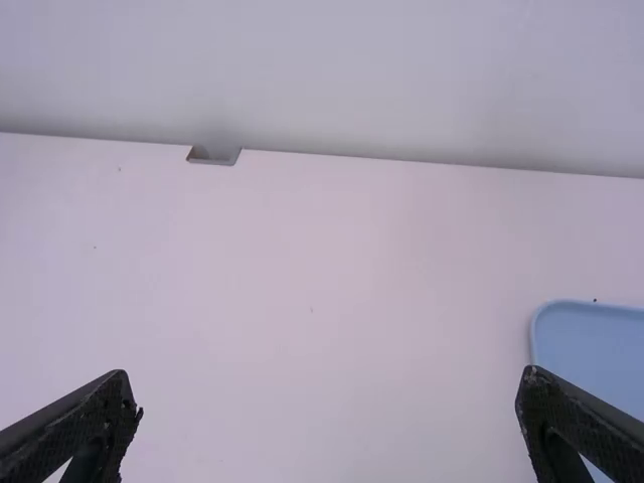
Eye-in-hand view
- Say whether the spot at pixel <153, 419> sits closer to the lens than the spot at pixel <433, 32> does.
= Yep
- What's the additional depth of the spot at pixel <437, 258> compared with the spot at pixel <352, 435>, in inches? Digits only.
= 3.5
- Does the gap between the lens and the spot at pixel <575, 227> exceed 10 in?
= Yep
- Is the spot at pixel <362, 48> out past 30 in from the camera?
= Nope
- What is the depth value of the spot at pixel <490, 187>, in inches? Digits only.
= 17.0
